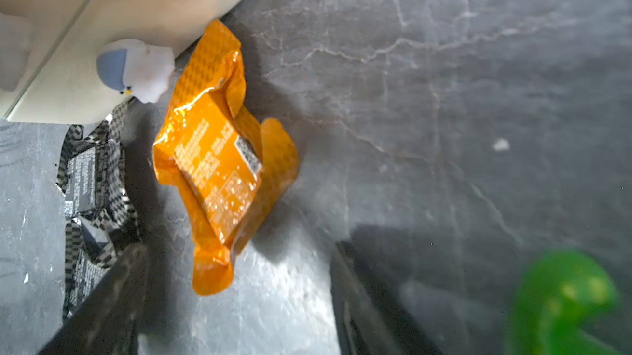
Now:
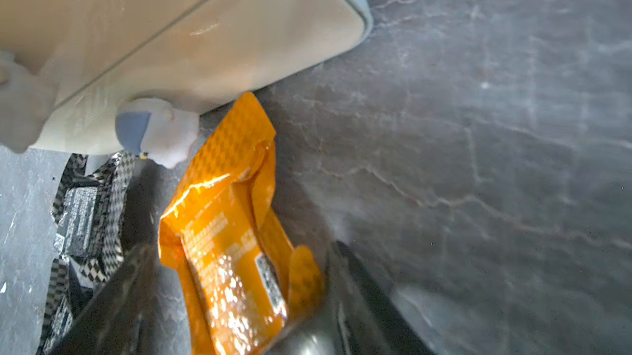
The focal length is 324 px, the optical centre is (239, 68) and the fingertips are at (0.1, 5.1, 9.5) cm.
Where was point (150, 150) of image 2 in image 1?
[132, 83]
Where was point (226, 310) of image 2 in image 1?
[217, 195]
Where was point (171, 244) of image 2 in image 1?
[166, 166]
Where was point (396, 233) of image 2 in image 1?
[348, 91]
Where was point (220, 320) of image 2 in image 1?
[214, 205]
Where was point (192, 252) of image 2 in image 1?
[184, 162]
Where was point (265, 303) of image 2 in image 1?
[246, 173]
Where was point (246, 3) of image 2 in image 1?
out of view
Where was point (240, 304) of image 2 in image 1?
[228, 183]
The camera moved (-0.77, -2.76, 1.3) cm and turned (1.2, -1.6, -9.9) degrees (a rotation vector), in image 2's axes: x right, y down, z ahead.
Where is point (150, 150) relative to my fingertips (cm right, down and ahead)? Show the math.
In image 1: (132, 83)
Lens distortion: small
With the camera's turn undone = (132, 83) rotated by (-1.2, 1.6, 9.9) degrees = (140, 72)
Shift in y = 72 − 150 = -78 px
Pixels from centre = 72 − 68 = 4 px
Depth = (focal length × move down − pixels from centre × move ahead) / shift = (324 × (-2.76) − 4 × 1.3) / (-78) = (-894.24 − 5.2) / (-78) = -899.44 / (-78) = 11.5 cm
Right of the camera ≈ -3.1 cm
Down from the camera ≈ 2.7 cm
From the fingertips = (right, down, depth) − fingertips = (-3.1, 2.7, 11.5) − (0.1, 5.1, 9.5) = (-3.2, -2.4, 2.0) cm
Between the fingers? no
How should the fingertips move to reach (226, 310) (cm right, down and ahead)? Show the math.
In image 1: (217, 195)
Lens distortion: small
With the camera's turn undone = (217, 195) rotated by (-1.2, 1.6, 9.9) degrees = (204, 198)
Shift in y = 198 − 310 = -112 px
Pixels from centre = 198 − 68 = 130 px
Depth = (focal length × move down − pixels from centre × move ahead) / shift = (324 × (-2.76) − 130 × 1.3) / (-112) = (-894.24 − 169) / (-112) = -1063.24 / (-112) = 9.5 cm
Right of the camera ≈ -0.4 cm
Down from the camera ≈ 6.6 cm
From the fingertips = (right, down, depth) − fingertips = (-0.4, 6.6, 9.5) − (0.1, 5.1, 9.5) = (-0.5, 1.5, 0.0) cm
Between the fingers? maybe
